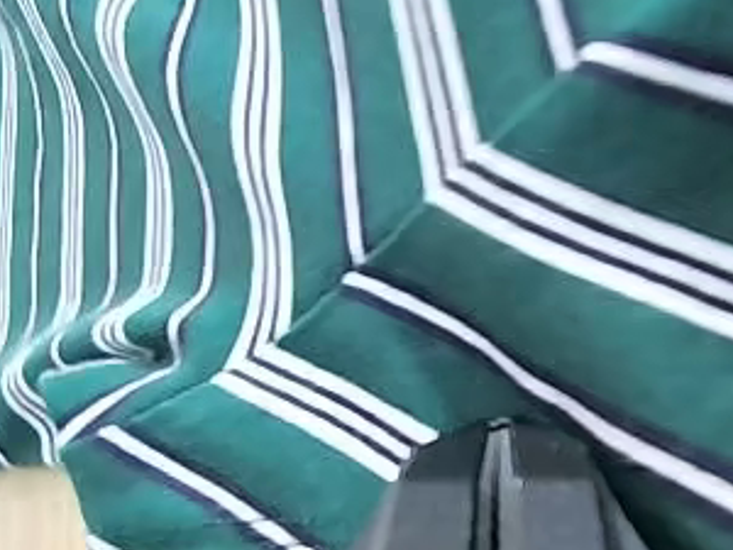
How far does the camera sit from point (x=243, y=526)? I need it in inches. About 4.4 in from the camera.
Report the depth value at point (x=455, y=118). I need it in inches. The camera is 4.2 in from point (x=455, y=118).
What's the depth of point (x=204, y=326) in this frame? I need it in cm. Estimated at 13.7 cm.
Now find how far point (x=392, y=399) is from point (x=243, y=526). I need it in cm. Roughly 3.0 cm.
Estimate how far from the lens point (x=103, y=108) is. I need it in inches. Roughly 7.1 in.
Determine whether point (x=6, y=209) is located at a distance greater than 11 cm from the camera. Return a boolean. true
